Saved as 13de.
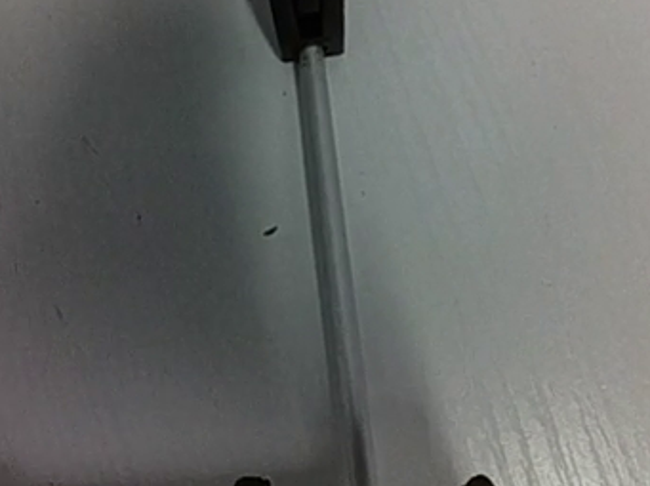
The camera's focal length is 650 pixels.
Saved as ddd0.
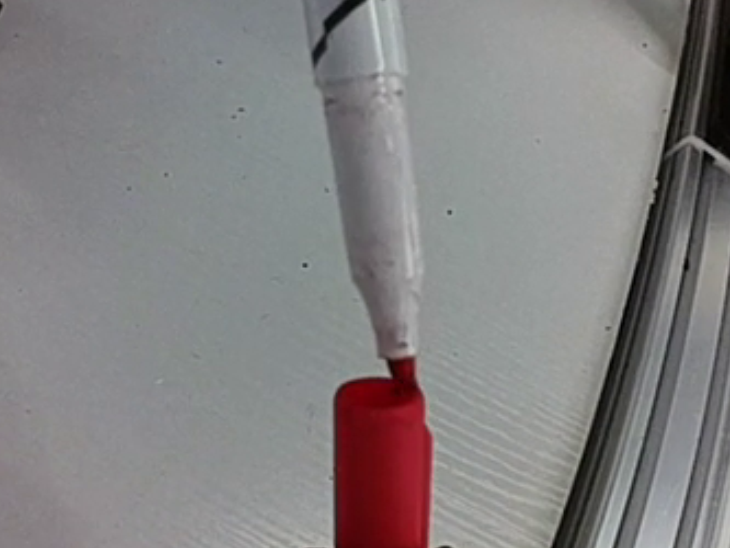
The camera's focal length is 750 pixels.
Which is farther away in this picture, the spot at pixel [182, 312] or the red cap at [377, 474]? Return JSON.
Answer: {"answer": "spot at pixel [182, 312]"}
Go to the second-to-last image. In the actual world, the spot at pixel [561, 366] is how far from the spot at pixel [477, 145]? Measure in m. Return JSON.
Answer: {"answer_m": 0.046}
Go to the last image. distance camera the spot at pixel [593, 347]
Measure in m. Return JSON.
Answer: {"answer_m": 0.323}
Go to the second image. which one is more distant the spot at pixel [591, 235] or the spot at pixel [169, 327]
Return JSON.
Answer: {"answer": "spot at pixel [591, 235]"}
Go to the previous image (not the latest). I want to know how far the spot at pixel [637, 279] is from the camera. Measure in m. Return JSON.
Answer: {"answer_m": 0.117}
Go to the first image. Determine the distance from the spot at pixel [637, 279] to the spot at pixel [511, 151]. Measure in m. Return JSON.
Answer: {"answer_m": 0.036}
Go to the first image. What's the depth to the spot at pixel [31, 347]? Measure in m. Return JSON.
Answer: {"answer_m": 0.126}
